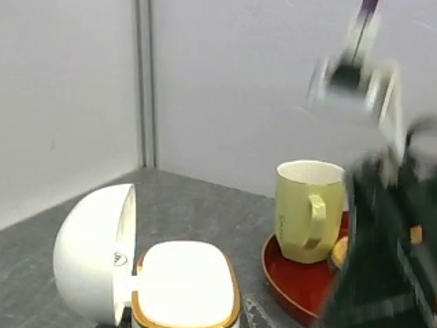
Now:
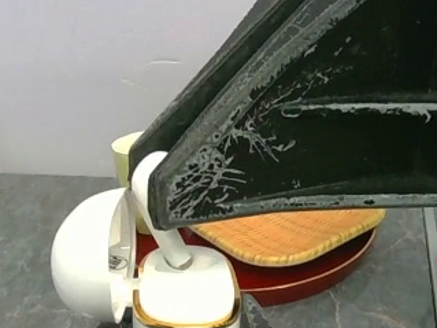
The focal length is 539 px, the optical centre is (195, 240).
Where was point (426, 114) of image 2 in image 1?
moved
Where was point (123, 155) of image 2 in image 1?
[287, 180]
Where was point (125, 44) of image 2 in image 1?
[308, 73]
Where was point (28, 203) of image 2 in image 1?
[183, 204]
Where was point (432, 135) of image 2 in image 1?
moved
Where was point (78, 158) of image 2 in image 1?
[237, 172]
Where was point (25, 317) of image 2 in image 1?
hidden
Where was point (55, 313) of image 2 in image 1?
hidden
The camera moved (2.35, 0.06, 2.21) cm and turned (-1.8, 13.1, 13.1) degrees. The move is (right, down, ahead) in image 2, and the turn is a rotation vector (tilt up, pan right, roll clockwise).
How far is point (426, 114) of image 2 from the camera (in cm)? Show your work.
Same point in image 1: it moved, so can't triangulate
Estimated depth ≈ 12.6 cm
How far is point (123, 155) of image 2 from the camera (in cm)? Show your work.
Same point in image 1: (287, 180)
Lens distortion: small
Without the rotation = (287, 180) rotated by (1.8, -13.1, -13.1) degrees = (146, 158)
Disparity in x = 146 − 123 = 23 px
Pixels from centre = 146 − 195 = -49 px
Depth = (focal length × move right − pixels from centre × move ahead) ÷ disparity = (539 × 2.35 − (-49) × 2.21) ÷ 23 = (1266.65 − (-108.29)) ÷ 23 = 1374.94 ÷ 23 = 59.8 cm
